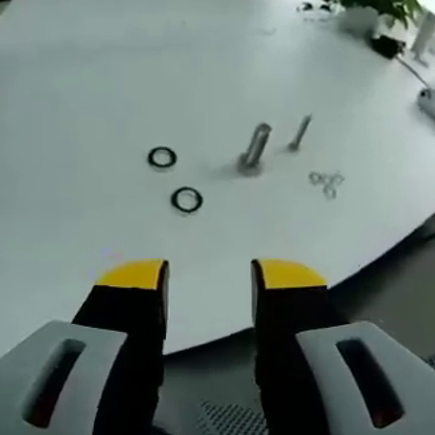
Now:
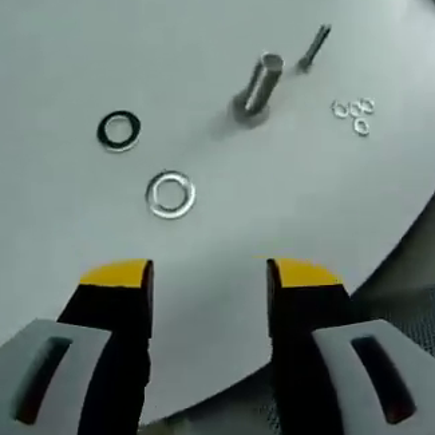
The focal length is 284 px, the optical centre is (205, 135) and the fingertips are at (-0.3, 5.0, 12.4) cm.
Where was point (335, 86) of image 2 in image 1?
[316, 162]
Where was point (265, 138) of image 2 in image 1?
[257, 185]
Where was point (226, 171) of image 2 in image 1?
[227, 197]
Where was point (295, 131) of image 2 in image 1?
[279, 186]
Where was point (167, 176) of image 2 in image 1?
[187, 191]
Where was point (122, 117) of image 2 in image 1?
[165, 151]
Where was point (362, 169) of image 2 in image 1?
[326, 219]
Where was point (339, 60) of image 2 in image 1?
[325, 147]
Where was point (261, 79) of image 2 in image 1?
[257, 141]
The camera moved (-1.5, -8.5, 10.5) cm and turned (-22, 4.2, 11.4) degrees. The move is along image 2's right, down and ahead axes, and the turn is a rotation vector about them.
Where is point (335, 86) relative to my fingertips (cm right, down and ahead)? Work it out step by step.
Same point in image 1: (316, 162)
Lens distortion: too large to triangulate
Depth by eye ≈ 27.1 cm
Right of the camera ≈ 13.5 cm
Down from the camera ≈ -5.1 cm
From the fingertips = (right, down, depth) - fingertips = (13.5, -5.1, 27.1) - (-0.3, 5.0, 12.4) = (13.8, -10.1, 14.7) cm
Between the fingers? no
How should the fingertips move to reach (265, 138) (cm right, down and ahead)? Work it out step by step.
Same point in image 1: (257, 185)
Lens distortion: small
Without the rotation = (257, 185) rotated by (22, -4.2, -11.4) degrees = (234, 66)
Disparity in y = 66 - 138 = -72 px
Pixels from centre = 66 - 135 = -69 px
Depth = (focal length * move down - pixels from centre * move ahead) / disparity = (284 * (-8.5) - (-69) * 10.5) / (-72) = (-2414 - (-724.5)) / (-72) = -1689.5 / (-72) = 23.5 cm
Right of the camera = (x - centre x) * depth / focal length = (265 - 205) * 23.5 / 284 = 5.0 cm
Down from the camera = (y - centre y) * depth / focal length = (138 - 135) * 23.5 / 284 = 0.2 cm
From the fingertips = (right, down, depth) - fingertips = (5.0, 0.2, 23.5) - (-0.3, 5.0, 12.4) = (5.3, -4.8, 11.1) cm
Between the fingers? no
